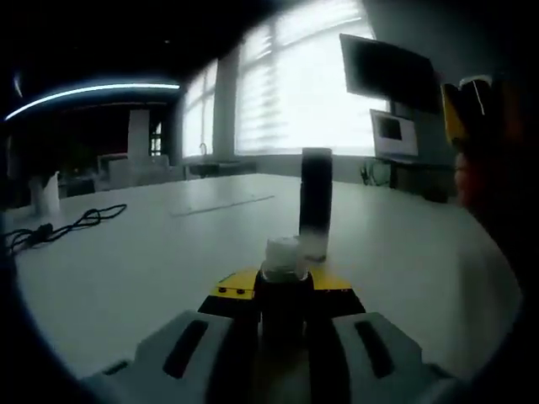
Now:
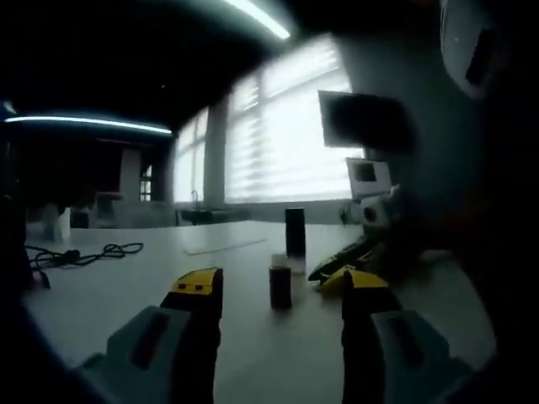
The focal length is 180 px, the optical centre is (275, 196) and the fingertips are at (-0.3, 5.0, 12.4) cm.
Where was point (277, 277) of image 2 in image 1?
[275, 286]
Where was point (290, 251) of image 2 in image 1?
[304, 222]
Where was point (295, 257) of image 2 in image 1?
[313, 230]
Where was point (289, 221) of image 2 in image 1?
[306, 176]
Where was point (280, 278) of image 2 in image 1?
[280, 286]
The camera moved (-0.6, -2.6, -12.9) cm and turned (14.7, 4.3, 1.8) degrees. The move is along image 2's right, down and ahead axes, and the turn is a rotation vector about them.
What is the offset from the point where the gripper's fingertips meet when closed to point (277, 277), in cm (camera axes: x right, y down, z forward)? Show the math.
In image 1: (275, 286)
Lens distortion: small
Corrected for the turn = (275, 286) rotated by (-14.7, -4.3, -1.8) degrees = (264, 354)
Shift in y = 354 − 277 = 77 px
Pixels from centre = 354 − 196 = 158 px
Depth = (focal length × move down − pixels from centre × move ahead) ÷ shift = (180 × (-2.6) − 158 × (-12.9)) ÷ 77 = (-468 − (-2038.2)) ÷ 77 = 1570.2 ÷ 77 = 20.4 cm
Right of the camera ≈ 0.2 cm
Down from the camera ≈ 10.0 cm
From the fingertips = (right, down, depth) − fingertips = (0.2, 10.0, 20.4) − (-0.3, 5.0, 12.4) = (0.5, 5.0, 8.0) cm
If I closed now, would that point be between the fingertips? no
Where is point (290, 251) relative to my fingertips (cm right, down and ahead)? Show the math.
In image 1: (304, 222)
Lens distortion: too large to triangulate
Depth by eye ≈ 30.9 cm
Right of the camera ≈ 2.6 cm
Down from the camera ≈ 9.8 cm
From the fingertips = (right, down, depth) − fingertips = (2.6, 9.8, 30.9) − (-0.3, 5.0, 12.4) = (2.9, 4.8, 18.5) cm
If I closed now, would that point be between the fingertips? no
